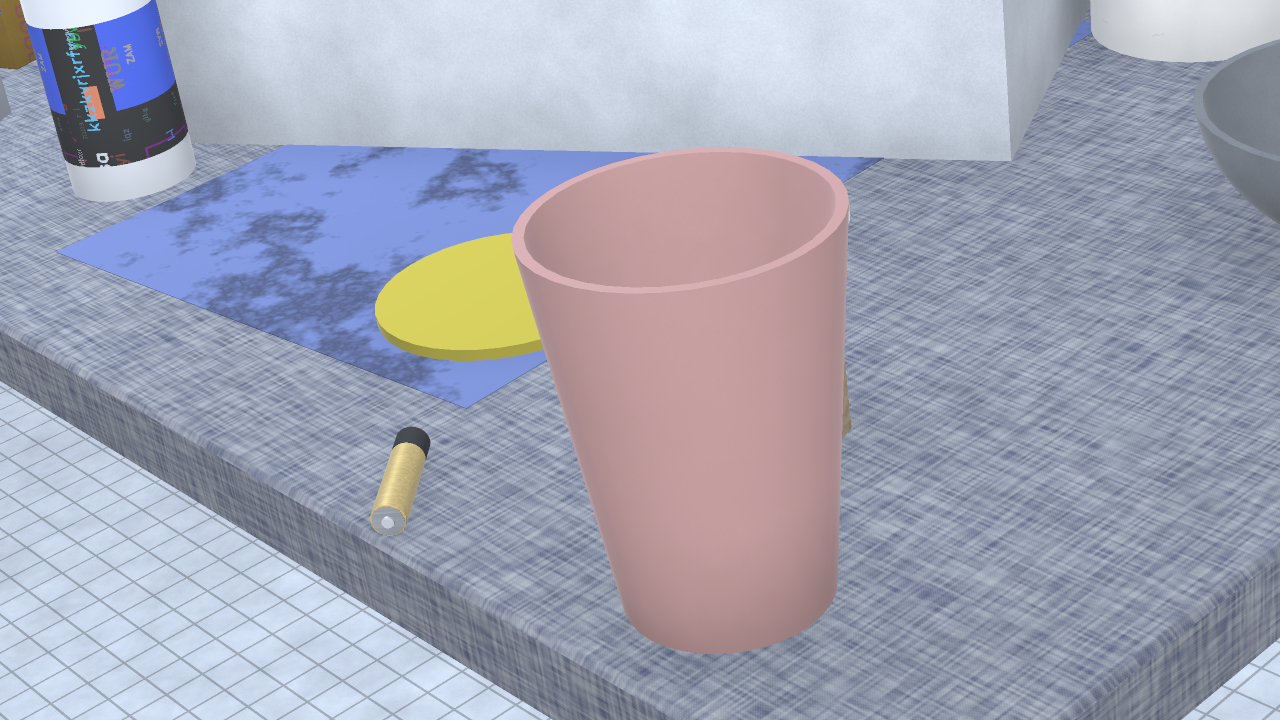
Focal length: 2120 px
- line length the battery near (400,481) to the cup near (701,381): 15cm.
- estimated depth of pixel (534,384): 67cm.
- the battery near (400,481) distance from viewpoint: 60cm.
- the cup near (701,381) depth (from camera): 48cm.
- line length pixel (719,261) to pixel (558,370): 6cm.
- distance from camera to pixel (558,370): 50cm.
